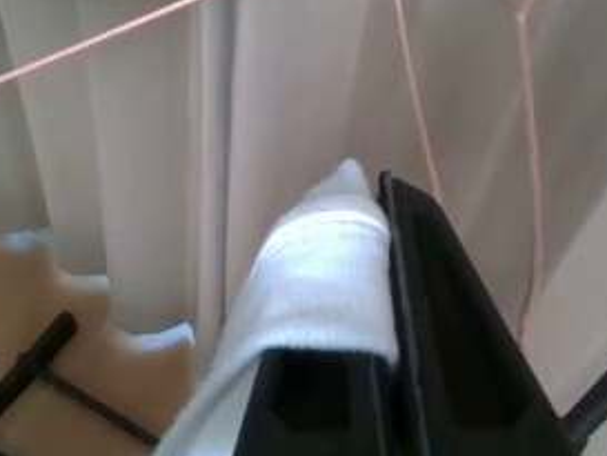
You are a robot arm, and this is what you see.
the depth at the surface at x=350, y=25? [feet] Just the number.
2.2

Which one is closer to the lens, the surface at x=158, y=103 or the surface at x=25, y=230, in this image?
surface at x=158, y=103

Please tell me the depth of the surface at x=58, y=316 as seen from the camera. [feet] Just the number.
4.3

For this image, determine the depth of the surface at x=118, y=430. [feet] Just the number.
4.0

